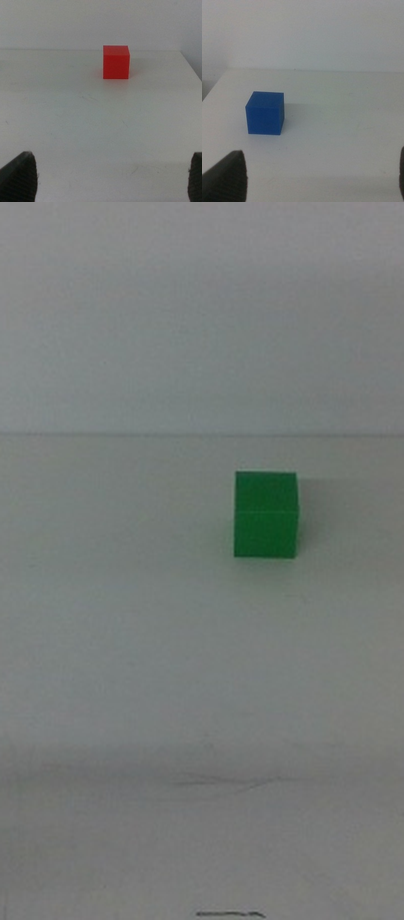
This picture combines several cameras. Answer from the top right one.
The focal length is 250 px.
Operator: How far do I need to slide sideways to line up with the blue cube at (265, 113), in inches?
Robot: left: 3.3 in
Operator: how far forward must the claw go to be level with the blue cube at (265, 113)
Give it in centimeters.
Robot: ~25.5 cm
